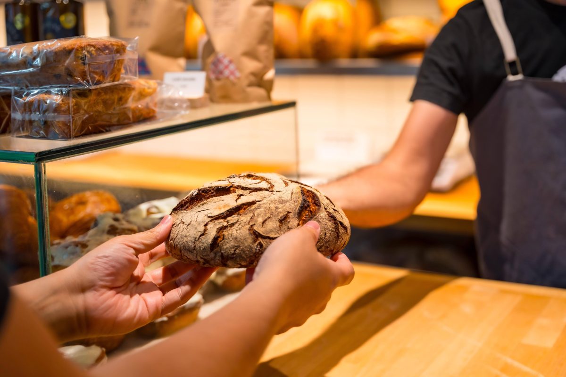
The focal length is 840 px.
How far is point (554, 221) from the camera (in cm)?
170.4
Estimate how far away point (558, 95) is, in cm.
167.2
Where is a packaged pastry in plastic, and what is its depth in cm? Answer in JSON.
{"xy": [81, 109], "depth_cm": 119.5}
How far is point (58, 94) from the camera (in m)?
1.18
